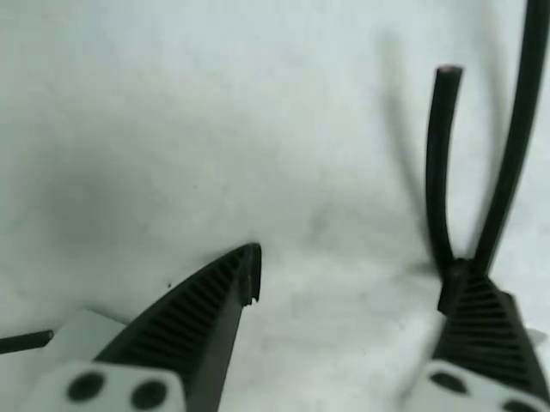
- Tell me the distance from the camera to the point at x=480, y=339. In cm, please.
- About 8.4 centimetres
- Tell me the distance from the viewpoint to the point at x=366, y=338. In cm, please.
- About 14.1 centimetres
- Need the closer of the point at x=152, y=269 and the point at x=124, y=112 to the camera.
- The point at x=124, y=112
